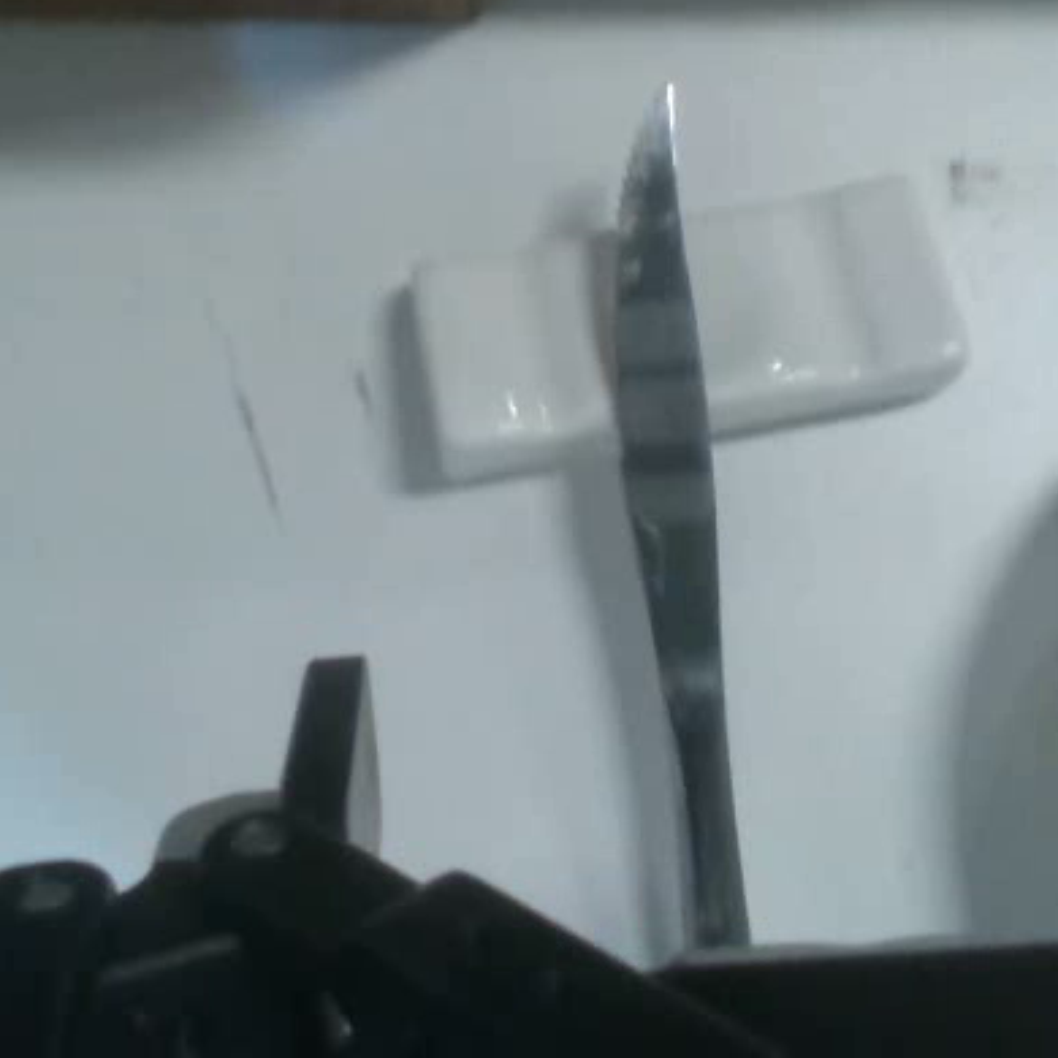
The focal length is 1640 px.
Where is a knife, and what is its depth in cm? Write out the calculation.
Location: (657, 354)
Endpoints: (631, 522), (715, 514)
Size in the image = sqrt((715 - 631)^2 + (522 - 514)^2) = 84 px
Actual size ≈ 1.5 cm
Depth = focal length * actual size / size in the image = 1640 * 1.5 / 84 = 29.3 cm
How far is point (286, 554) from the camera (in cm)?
30.7
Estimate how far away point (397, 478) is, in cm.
31.1
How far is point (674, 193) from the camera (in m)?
0.311
